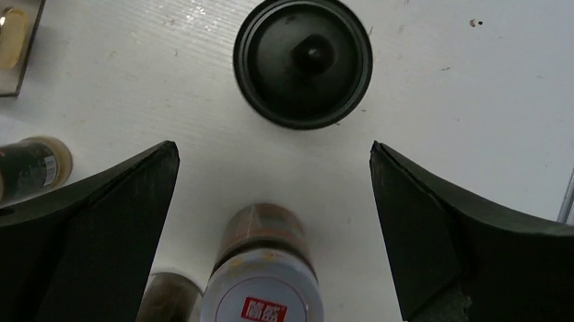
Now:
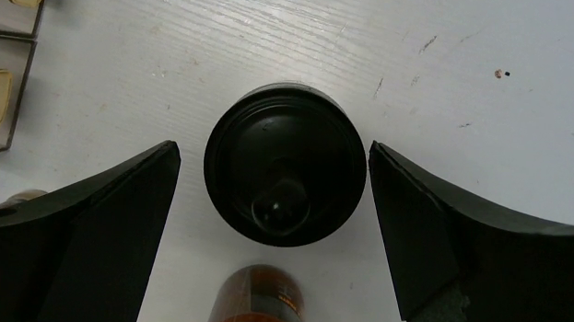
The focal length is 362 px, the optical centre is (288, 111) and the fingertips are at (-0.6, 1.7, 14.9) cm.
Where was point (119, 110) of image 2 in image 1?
[128, 58]
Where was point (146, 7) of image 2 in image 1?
out of view
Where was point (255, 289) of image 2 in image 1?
[263, 214]
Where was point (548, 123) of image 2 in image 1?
[517, 67]
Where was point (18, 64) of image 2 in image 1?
[30, 13]
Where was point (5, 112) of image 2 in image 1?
[19, 55]
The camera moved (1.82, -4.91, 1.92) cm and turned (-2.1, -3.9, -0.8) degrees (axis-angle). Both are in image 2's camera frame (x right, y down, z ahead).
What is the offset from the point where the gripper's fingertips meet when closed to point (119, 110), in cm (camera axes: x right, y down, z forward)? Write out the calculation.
In image 1: (128, 58)
Lens distortion: small
Corrected for the turn = (128, 58) rotated by (2.1, 3.9, 0.8) degrees = (157, 44)
Disparity in y = 44 - 110 = -66 px
Pixels from centre = 44 - 111 = -67 px
Depth = (focal length × move down - pixels from centre × move ahead) / disparity = (362 × (-4.91) - (-67) × 1.92) / (-66) = (-1777.42 - (-128.64)) / (-66) = -1648.78 / (-66) = 25.0 cm
Right of the camera = (x - centre x) × depth / focal length = (119 - 288) × 25.0 / 362 = -11.7 cm
Down from the camera = (y - centre y) × depth / focal length = (110 - 111) × 25.0 / 362 = -0.1 cm
From the fingertips = (right, down, depth) - fingertips = (-11.7, -0.1, 25.0) - (-0.6, 1.7, 14.9) = (-11.1, -1.8, 10.1) cm
Would the fingertips close on that exact spot? no
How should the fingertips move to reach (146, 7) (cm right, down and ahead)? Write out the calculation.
In image 1: out of view, so can't triangulate
Estimated depth ≈ 23.7 cm
Right of the camera = (x - centre x) × depth / focal length = (146 - 288) × 23.7 / 362 = -9.3 cm
Down from the camera = (y - centre y) × depth / focal length = (7 - 111) × 23.7 / 362 = -6.8 cm
From the fingertips = (right, down, depth) - fingertips = (-9.3, -6.8, 23.7) - (-0.6, 1.7, 14.9) = (-8.7, -8.5, 8.8) cm
Would the fingertips close on that exact spot? no
